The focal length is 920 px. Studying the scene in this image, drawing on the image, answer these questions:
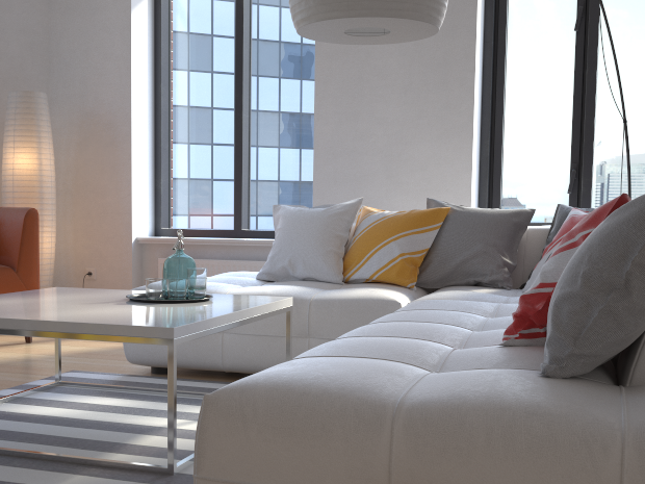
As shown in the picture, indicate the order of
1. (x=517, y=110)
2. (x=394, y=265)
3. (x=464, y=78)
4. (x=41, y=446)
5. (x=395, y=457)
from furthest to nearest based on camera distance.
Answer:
1. (x=517, y=110)
2. (x=464, y=78)
3. (x=394, y=265)
4. (x=41, y=446)
5. (x=395, y=457)

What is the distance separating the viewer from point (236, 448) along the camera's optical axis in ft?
5.99

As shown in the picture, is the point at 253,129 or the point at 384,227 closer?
the point at 384,227

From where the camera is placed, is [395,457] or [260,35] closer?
[395,457]

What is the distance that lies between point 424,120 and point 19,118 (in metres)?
2.59

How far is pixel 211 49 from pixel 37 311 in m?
3.98

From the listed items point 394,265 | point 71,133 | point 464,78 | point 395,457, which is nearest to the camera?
point 395,457

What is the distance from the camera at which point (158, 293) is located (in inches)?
132

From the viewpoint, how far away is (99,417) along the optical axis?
335cm

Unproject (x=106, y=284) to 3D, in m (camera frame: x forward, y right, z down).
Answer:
(6.39, -1.51, 0.30)

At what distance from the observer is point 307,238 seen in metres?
4.71

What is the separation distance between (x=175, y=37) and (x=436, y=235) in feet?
9.85

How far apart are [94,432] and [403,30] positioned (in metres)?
1.86

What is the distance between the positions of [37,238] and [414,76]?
2463mm

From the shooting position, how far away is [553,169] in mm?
5980

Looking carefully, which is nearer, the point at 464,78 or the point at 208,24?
the point at 464,78

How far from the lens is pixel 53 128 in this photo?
21.2ft

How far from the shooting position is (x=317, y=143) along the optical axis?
5928 millimetres

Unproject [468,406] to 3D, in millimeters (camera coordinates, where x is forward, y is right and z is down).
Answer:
(1755, 277, 312)

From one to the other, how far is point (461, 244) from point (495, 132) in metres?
1.72

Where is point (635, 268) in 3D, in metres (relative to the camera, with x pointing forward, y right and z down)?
(1.93, 0.64, 0.05)

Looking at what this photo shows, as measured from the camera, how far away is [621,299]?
195 cm

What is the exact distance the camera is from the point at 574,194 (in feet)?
19.4
